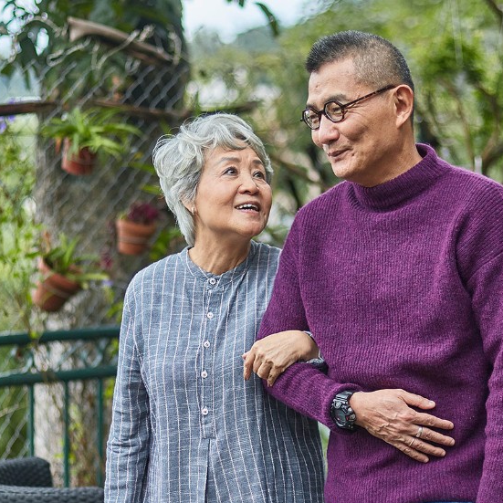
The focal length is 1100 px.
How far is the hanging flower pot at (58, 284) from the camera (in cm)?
420.3
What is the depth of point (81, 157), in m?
4.371
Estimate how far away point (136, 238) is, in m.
4.598
